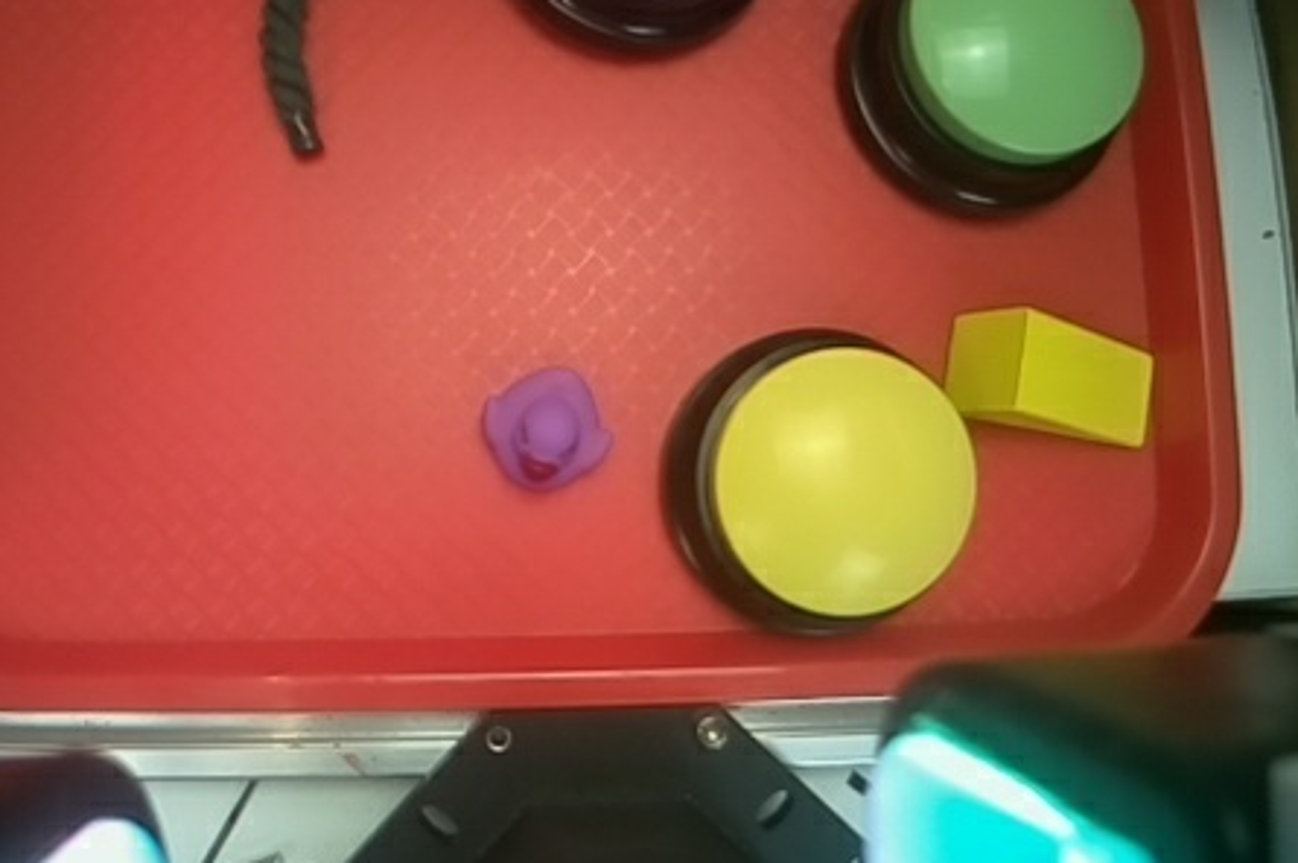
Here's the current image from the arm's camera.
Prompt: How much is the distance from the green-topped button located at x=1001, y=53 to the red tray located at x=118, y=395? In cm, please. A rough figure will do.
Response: Just about 27 centimetres.

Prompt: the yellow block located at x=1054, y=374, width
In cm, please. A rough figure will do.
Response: The yellow block located at x=1054, y=374: about 3 centimetres.

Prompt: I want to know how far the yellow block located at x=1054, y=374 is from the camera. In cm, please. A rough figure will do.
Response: It's about 27 centimetres away.

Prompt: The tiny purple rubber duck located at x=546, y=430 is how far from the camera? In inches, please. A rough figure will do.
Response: Close to 10 inches.

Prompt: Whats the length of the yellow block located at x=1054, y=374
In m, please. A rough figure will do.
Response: My estimate is 0.06 metres.

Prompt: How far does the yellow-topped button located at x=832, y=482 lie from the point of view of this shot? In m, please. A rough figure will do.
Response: 0.25 metres or so.

